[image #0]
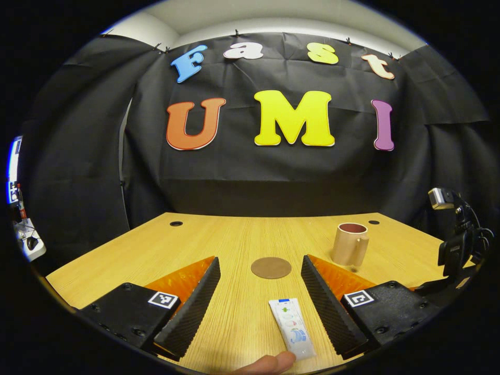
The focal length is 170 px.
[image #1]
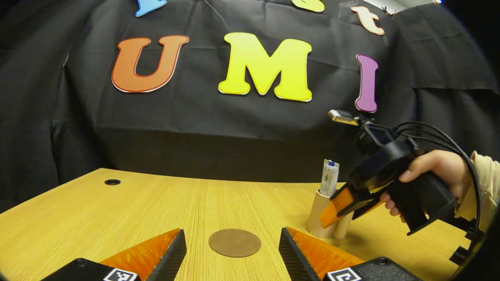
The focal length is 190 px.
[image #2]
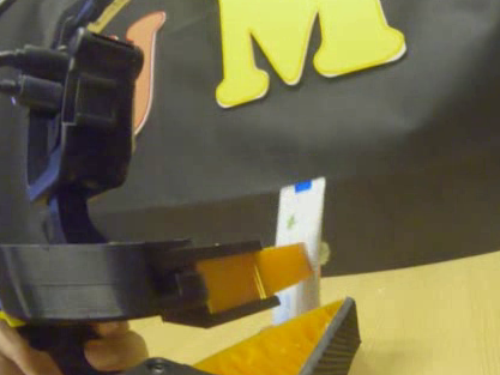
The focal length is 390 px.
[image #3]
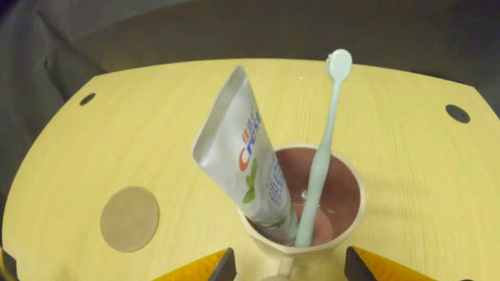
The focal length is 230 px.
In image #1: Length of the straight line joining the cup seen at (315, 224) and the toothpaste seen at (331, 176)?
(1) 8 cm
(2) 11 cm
2
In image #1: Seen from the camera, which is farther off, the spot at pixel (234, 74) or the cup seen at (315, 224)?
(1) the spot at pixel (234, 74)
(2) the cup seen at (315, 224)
1
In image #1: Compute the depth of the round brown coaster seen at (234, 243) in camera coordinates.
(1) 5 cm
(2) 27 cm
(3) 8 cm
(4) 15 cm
2
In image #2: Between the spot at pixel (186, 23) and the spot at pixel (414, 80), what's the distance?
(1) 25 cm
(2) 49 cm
2
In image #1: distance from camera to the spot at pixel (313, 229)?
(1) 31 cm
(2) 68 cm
1
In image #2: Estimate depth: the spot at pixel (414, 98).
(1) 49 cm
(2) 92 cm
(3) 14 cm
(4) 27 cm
1
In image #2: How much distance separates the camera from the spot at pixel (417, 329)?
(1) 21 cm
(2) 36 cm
2
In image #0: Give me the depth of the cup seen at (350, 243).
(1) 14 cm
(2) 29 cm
2
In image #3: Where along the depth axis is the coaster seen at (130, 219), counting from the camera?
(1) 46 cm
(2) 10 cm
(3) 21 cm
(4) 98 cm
3
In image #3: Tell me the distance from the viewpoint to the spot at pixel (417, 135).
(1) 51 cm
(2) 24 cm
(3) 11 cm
2
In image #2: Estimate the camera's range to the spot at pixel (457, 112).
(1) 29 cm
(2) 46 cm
2
